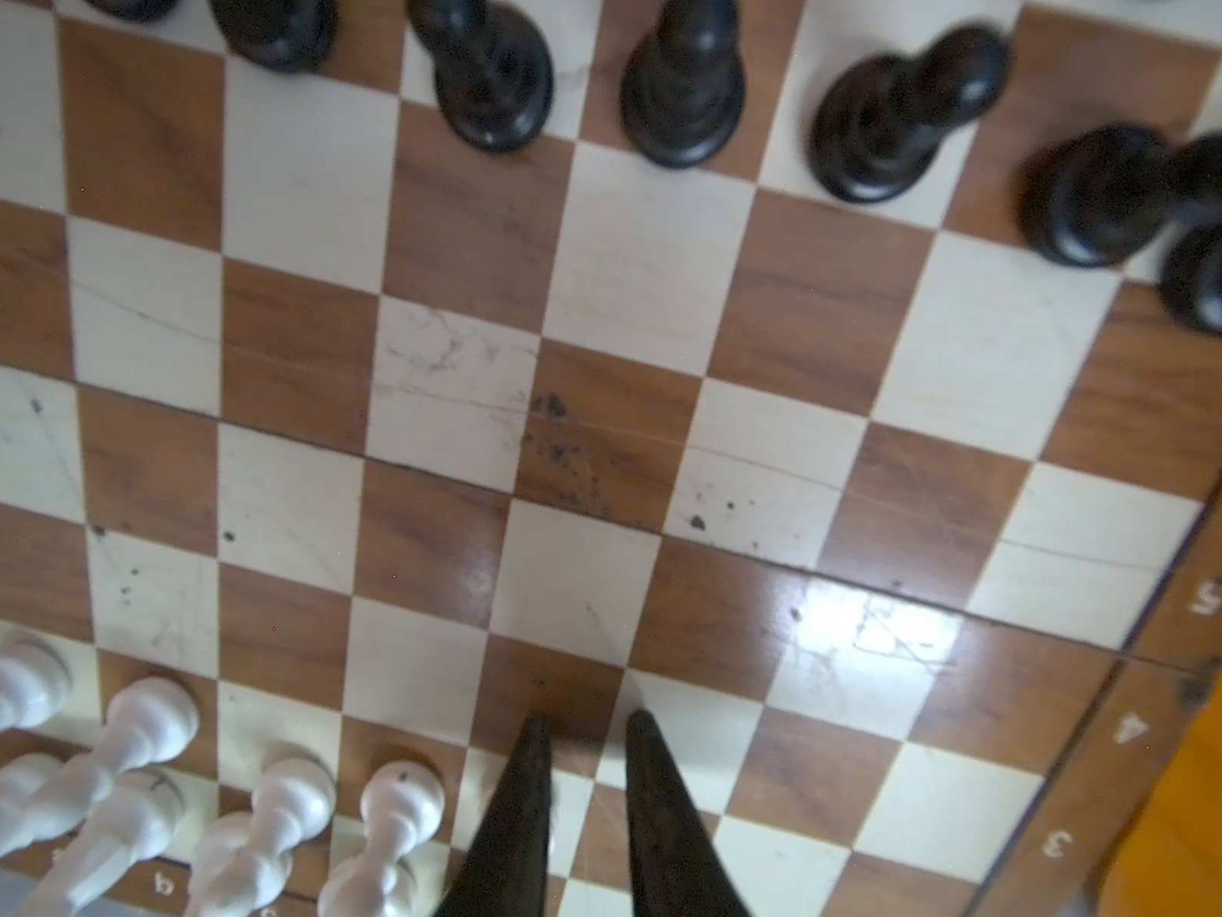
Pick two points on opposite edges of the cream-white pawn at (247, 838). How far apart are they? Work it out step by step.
Actual span ≈ 1.8 cm
Edges: (219, 819), (291, 867)
Span in pixels = √((291 − 219)² + (867 − 819)²) = 87 px
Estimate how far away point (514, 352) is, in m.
0.080
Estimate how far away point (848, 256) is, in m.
0.072
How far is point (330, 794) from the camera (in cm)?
10.4
